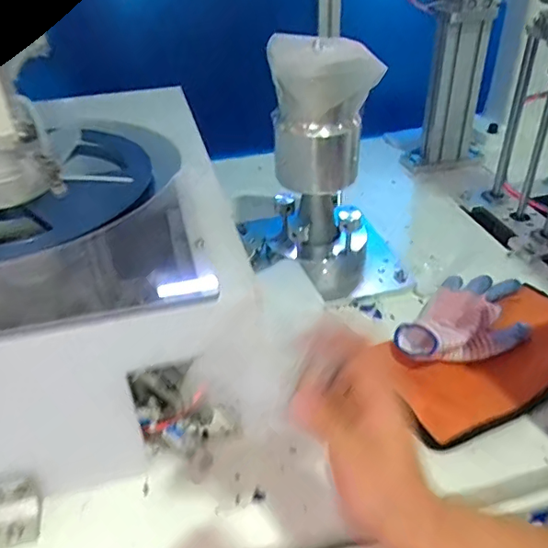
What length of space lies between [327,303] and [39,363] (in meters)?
0.364

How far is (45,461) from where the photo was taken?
0.677 meters

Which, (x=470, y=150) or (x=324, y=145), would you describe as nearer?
(x=324, y=145)

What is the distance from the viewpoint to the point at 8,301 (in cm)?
66.1

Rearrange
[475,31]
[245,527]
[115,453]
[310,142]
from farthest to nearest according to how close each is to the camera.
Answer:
[475,31] → [115,453] → [310,142] → [245,527]

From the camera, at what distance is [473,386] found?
1.858 feet

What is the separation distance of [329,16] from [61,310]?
0.658 m

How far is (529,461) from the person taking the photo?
0.502 m

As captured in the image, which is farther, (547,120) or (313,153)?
(547,120)

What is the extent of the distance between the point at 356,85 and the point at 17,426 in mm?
573

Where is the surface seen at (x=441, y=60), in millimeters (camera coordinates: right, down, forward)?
(279, -356, 890)

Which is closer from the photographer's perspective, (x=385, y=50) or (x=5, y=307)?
(x=5, y=307)

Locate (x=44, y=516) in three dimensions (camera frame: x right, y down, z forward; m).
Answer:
(-0.202, 0.213, 0.471)

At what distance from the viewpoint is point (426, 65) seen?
913mm

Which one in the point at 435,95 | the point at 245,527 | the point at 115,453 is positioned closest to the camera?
the point at 245,527

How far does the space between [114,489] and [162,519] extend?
0.172 feet

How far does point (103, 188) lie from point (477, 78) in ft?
2.208

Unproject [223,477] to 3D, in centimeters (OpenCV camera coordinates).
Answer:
(-4.6, 18.8, 49.3)

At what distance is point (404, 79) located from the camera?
3.219ft

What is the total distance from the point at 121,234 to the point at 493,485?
0.490 m

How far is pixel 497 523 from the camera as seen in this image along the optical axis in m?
0.315

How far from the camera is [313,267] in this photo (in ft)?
2.352

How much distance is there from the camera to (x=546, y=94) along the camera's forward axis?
0.730 metres
